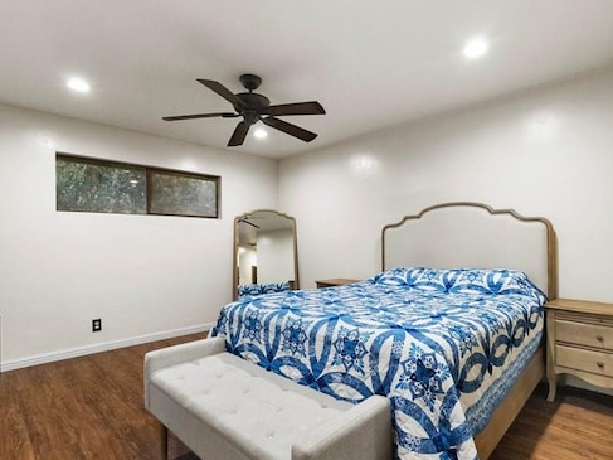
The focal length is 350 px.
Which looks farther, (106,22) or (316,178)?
(316,178)

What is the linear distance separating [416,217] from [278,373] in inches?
96.4

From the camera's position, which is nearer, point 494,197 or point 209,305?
point 494,197

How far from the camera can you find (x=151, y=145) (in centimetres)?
439

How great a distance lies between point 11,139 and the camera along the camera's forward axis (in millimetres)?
3526

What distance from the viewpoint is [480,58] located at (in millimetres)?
2533

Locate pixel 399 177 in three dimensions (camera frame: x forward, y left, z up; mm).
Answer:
(3992, -1093, 608)

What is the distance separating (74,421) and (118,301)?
185cm

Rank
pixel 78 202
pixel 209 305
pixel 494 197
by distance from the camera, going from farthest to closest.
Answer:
pixel 209 305 > pixel 78 202 > pixel 494 197

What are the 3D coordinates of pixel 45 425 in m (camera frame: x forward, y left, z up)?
(2.33, 1.71, -1.29)

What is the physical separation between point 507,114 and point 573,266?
1461mm

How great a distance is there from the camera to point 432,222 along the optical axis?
3602 mm

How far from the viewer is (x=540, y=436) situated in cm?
198

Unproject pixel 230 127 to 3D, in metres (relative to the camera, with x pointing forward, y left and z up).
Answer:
(4.10, 0.85, 1.17)

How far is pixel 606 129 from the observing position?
8.50 ft

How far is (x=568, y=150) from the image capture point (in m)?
2.76

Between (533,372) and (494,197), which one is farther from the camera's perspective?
(494,197)

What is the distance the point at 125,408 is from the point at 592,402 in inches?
135

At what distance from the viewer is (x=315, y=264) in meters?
5.02

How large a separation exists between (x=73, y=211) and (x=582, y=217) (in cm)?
486

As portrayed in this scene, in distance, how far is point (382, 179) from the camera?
4169 mm

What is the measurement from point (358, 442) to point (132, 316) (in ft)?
12.0

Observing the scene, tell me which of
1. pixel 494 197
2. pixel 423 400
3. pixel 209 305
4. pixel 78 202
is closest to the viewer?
pixel 423 400
